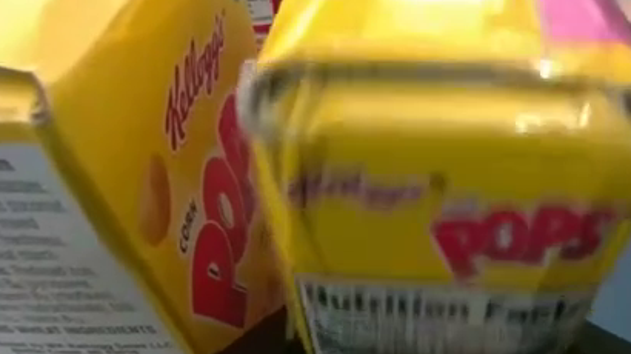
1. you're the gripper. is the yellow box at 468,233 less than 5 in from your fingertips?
yes
